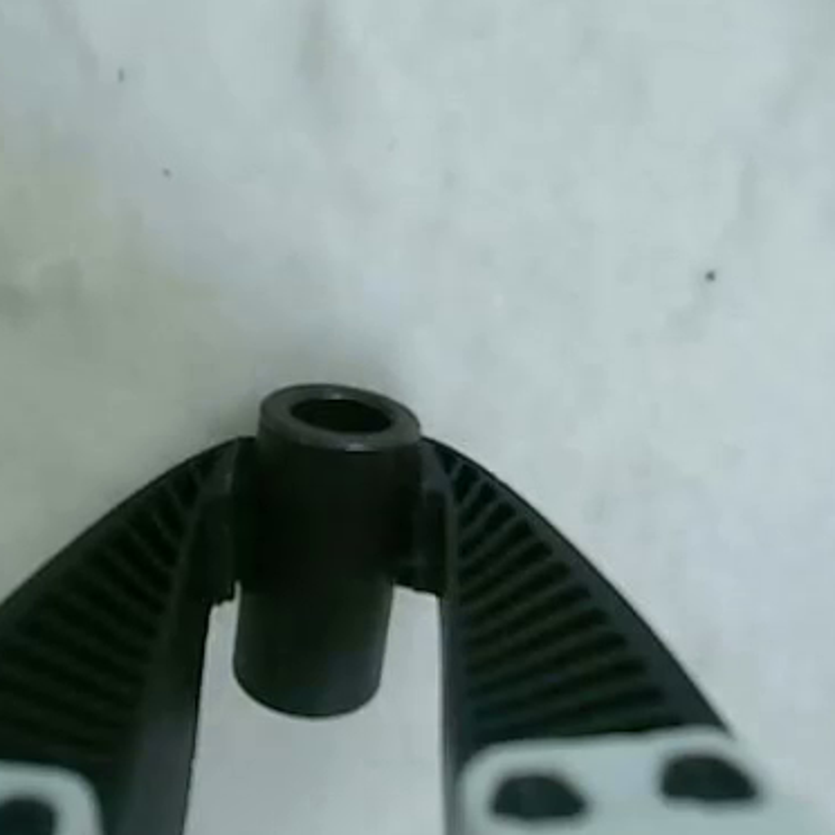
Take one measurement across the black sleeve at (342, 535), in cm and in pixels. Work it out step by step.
True size ≈ 3.9 cm
Edges: (329, 717), (353, 390)
Size in pixels = √((353 - 329)² + (717 - 390)²) = 328 px
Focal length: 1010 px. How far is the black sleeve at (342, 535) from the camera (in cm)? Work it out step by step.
Distance = focal length · true size / size in pixels = 1010 · 3.9 / 328 = 12.0 cm
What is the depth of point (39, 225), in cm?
11.9
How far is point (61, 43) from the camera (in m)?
0.12
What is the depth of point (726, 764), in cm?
7.8
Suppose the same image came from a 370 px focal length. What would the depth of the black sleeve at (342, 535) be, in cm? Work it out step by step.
Distance = focal length · true size / size in pixels = 370 · 3.9 / 328 = 4.4 cm
